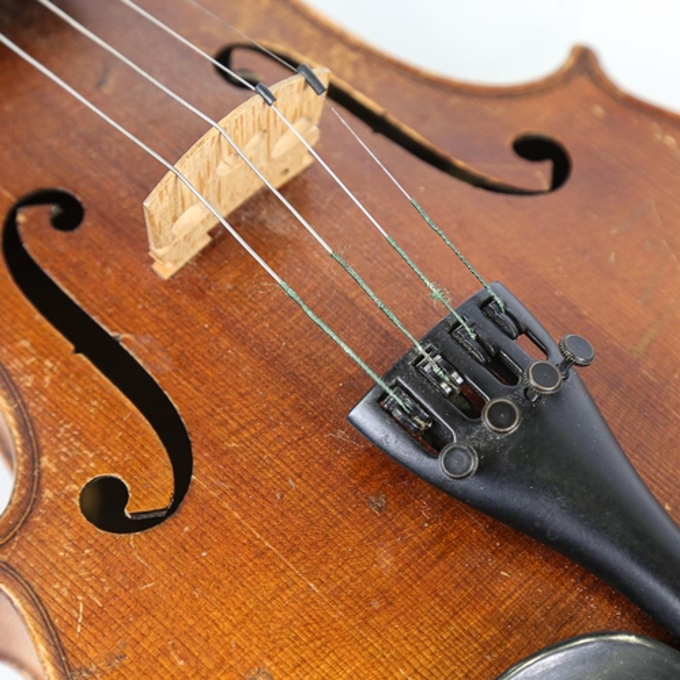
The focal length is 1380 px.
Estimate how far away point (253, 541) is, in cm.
22.9
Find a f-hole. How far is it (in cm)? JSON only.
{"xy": [405, 133], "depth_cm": 27.7}
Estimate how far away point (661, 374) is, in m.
0.247
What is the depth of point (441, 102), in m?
0.283
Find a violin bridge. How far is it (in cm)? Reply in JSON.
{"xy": [231, 172], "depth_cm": 24.6}
